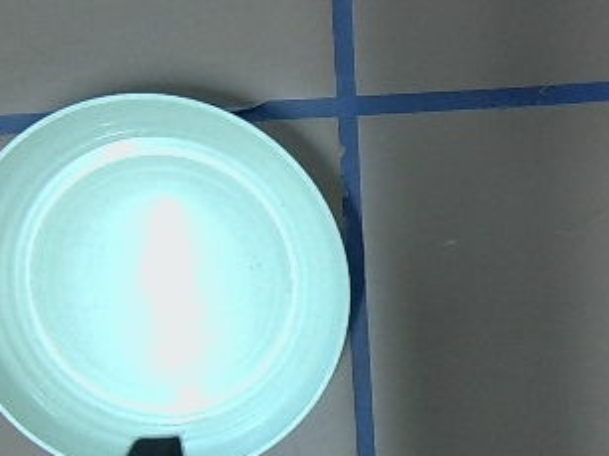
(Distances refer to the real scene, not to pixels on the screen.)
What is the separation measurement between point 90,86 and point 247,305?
136 millimetres

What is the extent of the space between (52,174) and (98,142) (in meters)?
0.03

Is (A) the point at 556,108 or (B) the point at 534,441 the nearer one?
(A) the point at 556,108

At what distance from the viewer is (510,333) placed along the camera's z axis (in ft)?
1.60

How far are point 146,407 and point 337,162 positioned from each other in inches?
6.46

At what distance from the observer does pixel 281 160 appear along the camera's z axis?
0.46 m

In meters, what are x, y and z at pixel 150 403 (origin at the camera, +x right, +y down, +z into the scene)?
(-0.081, 0.092, 0.501)

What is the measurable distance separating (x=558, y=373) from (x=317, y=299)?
0.448ft

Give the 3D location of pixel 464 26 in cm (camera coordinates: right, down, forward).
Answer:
(8.0, -10.1, 46.2)

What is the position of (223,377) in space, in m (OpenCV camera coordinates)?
(-0.042, 0.079, 0.497)

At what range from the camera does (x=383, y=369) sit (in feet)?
1.63

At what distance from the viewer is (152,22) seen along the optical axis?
0.47 metres

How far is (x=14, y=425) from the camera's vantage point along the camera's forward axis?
516mm

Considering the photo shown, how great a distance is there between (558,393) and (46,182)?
0.29 metres

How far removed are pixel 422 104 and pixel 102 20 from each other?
6.47 inches

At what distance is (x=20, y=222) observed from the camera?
0.48 m

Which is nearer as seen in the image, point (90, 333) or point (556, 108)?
point (556, 108)

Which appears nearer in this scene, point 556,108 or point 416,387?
point 556,108

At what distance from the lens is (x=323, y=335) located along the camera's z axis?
48.0 cm

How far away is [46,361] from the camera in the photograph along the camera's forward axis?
1.633 feet

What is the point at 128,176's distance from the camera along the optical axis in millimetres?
480
